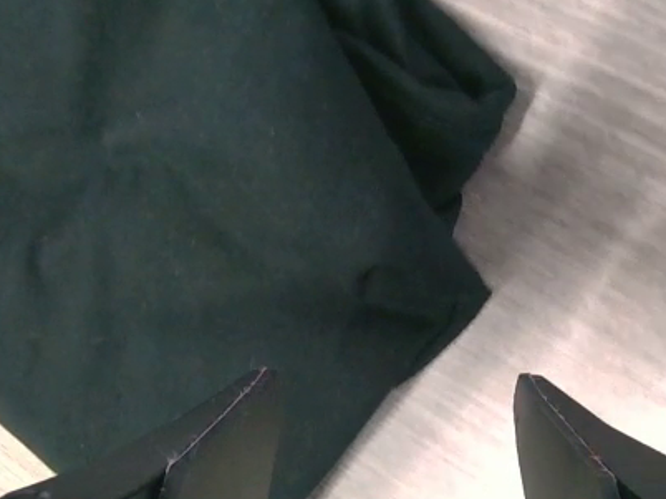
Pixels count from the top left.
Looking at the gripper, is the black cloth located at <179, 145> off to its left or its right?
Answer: left
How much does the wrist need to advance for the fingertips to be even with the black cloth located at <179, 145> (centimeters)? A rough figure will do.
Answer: 6
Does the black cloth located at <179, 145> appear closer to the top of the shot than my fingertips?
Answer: yes
